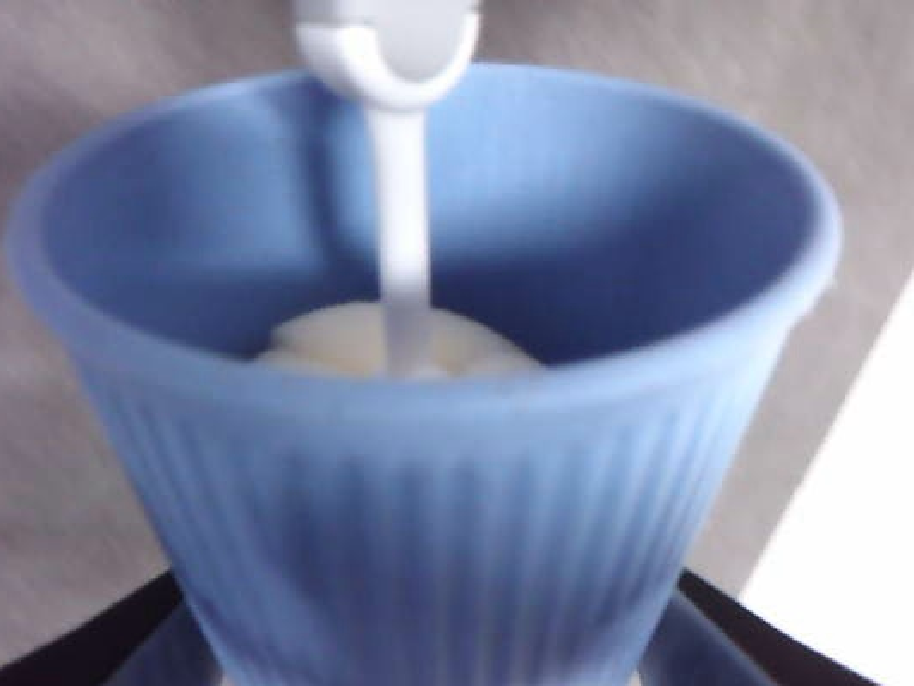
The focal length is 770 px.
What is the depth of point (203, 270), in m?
0.10
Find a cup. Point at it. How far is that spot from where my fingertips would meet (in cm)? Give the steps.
Where the fingertips would meet: pixel (432, 559), depth ≈ 13.4 cm
Cup: pixel (437, 447), depth ≈ 5.5 cm
Ahead = object depth − fingertip depth = 5.5 − 13.4 = -7.9 cm
Right of the fingertips ≈ 0.0 cm
Down from the fingertips ≈ -2.3 cm
Straight-line distance = √(ahead² + right² + down²) = √((-7.9)² + 0.0² + (-2.3)²) = 8.2 cm
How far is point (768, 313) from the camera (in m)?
0.06
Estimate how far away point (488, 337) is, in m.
0.11
